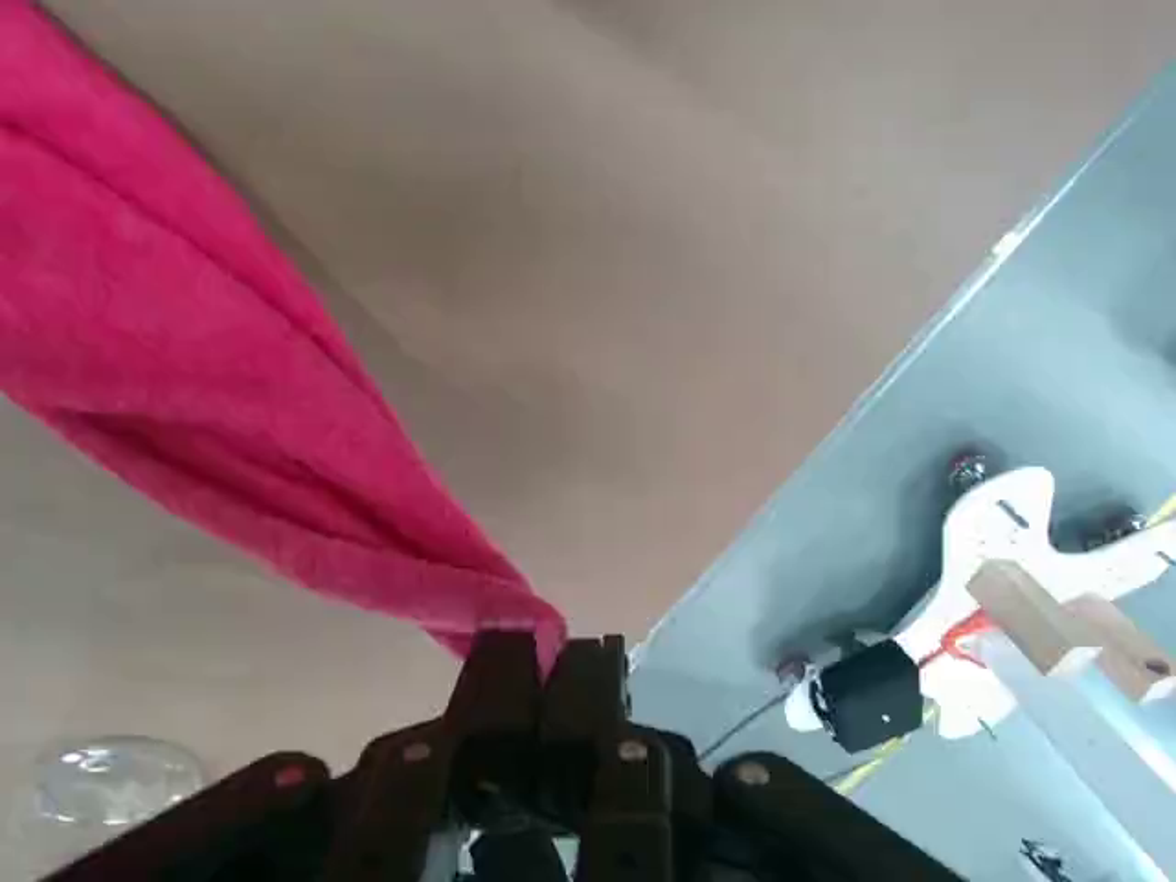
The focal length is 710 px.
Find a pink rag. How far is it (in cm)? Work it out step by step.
Position in the image: (166, 339)
Edge pixels: (126, 480), (313, 293)
Apparent size = √((313 − 126)² + (480 − 293)²) = 264 px
Actual size ≈ 7.7 cm
Depth = focal length × actual size / apparent size = 710 × 7.7 / 264 = 20.7 cm
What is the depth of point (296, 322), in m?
0.210
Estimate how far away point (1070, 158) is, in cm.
25.3
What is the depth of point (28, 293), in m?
0.186
